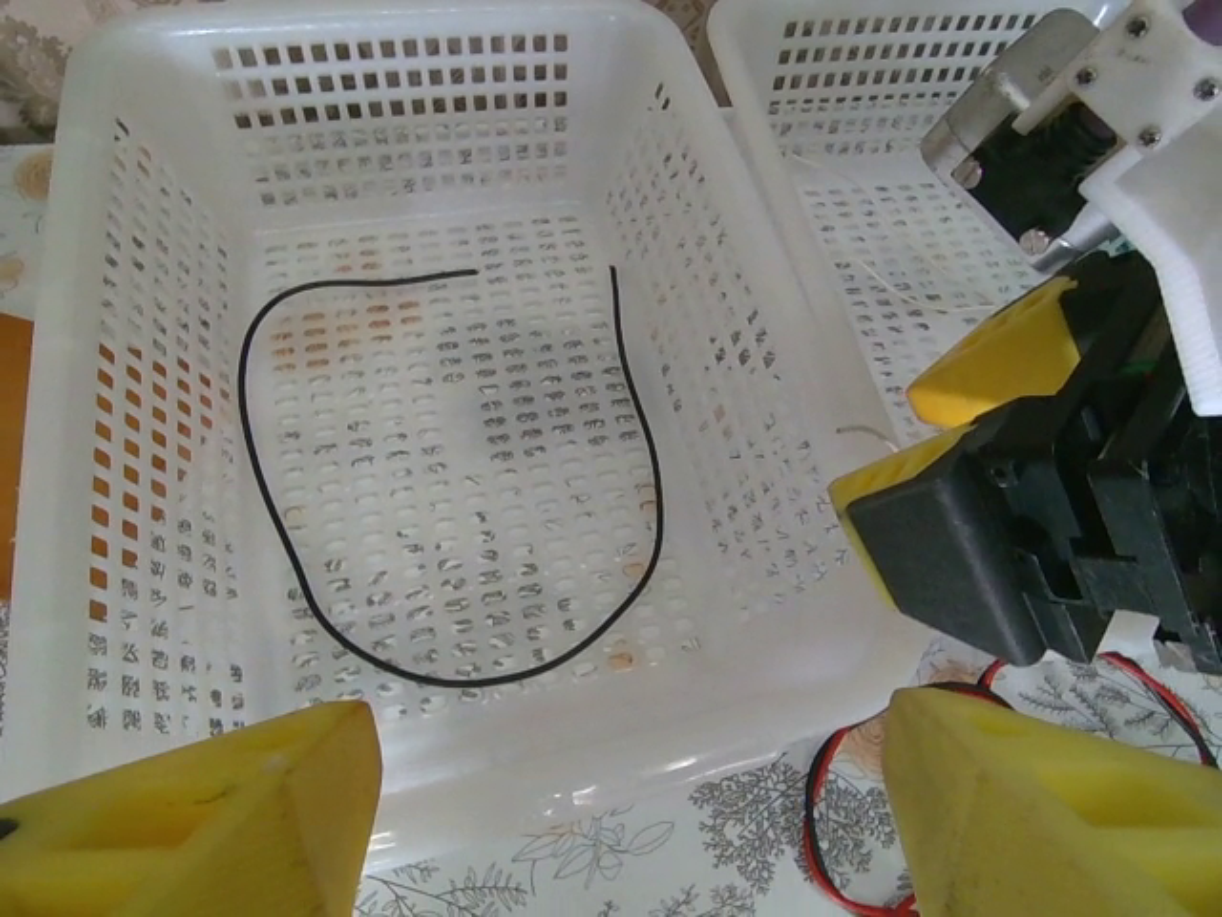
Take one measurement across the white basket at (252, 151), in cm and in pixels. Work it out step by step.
Actual span ≈ 26.2 cm
Opposite edges: (27, 432), (833, 432)
Span in the image = 833 - 27 = 806 px
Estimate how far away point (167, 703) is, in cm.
23.8
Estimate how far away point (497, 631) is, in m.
0.317
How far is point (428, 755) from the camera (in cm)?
29.7
